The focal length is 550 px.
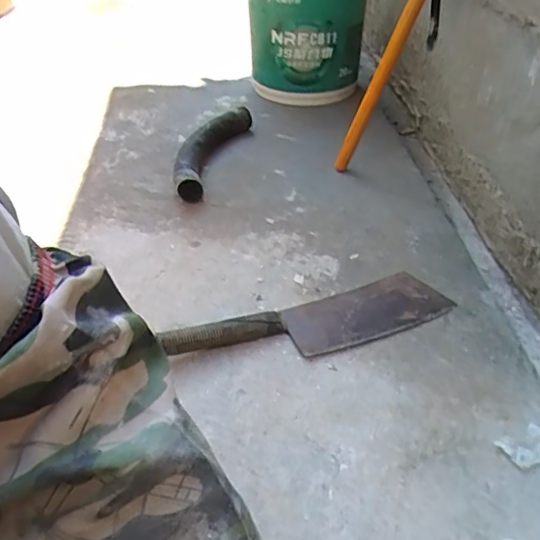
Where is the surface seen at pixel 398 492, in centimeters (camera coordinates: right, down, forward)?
(13.2, 22.7, 56.5)

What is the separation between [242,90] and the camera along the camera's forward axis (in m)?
1.349

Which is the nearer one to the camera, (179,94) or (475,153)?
(475,153)

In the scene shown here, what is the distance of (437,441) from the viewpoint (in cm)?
61.4

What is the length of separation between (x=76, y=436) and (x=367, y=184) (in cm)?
87.8

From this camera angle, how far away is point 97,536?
0.254 meters

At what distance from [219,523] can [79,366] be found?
0.103 m

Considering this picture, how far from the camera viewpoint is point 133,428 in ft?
0.865

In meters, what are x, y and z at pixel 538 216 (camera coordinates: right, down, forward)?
(0.365, -0.073, 0.751)

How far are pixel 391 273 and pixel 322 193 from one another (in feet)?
0.854

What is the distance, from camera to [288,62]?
1.201m

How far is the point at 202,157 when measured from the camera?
1.112 m

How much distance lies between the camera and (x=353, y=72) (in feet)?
4.364

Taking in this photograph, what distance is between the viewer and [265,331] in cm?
72.7

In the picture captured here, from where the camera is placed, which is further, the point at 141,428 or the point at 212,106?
the point at 212,106

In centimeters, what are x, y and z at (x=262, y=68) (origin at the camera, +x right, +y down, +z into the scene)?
(-1.6, -45.9, 126.6)

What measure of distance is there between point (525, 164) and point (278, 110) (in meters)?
0.640

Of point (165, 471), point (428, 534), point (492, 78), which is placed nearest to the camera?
point (165, 471)

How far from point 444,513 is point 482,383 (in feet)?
0.603

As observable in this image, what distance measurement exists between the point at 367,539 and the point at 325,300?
33.4 centimetres

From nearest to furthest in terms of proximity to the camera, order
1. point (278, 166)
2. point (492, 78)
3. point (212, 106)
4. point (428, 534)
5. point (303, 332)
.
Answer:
point (428, 534)
point (303, 332)
point (492, 78)
point (278, 166)
point (212, 106)

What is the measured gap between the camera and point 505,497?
558 mm

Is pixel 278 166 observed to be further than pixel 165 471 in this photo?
Yes
